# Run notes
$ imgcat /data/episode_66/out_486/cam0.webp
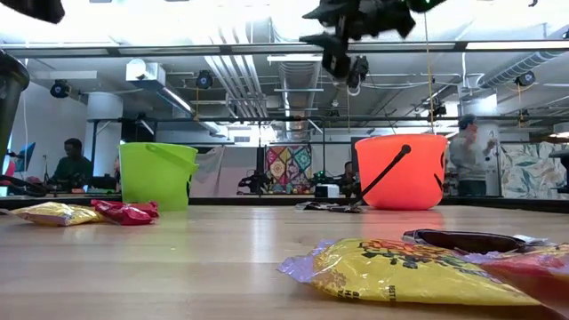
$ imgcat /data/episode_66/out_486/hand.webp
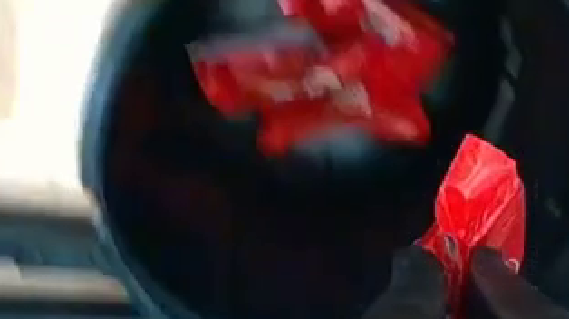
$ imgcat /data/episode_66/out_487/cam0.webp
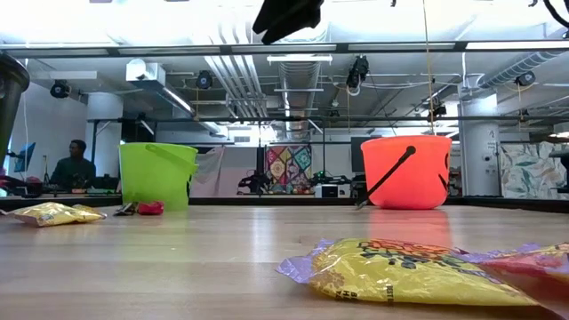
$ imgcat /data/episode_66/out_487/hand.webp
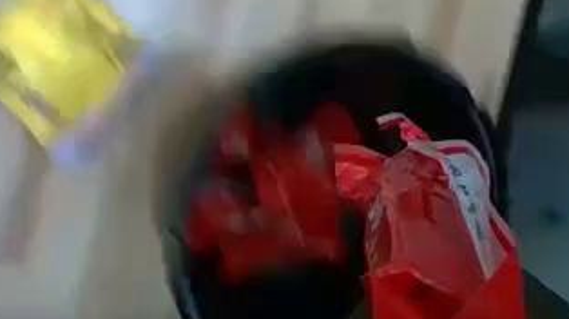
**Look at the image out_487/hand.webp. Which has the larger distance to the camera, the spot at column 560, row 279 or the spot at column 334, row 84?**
The spot at column 560, row 279 is further.

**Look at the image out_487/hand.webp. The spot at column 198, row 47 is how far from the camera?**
Close to 370 millimeters.

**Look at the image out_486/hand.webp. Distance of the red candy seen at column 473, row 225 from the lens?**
Roughly 102 millimeters.

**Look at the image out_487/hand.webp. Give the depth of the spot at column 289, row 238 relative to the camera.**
That's 370 millimeters.

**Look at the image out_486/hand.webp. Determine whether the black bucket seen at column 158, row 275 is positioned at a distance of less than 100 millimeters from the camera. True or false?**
False

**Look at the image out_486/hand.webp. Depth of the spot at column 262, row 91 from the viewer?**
About 268 millimeters.

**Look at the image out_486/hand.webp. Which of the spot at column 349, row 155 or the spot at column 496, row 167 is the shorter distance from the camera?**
The spot at column 496, row 167 is closest.

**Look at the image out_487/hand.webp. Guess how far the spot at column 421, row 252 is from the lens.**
Roughly 84 millimeters.

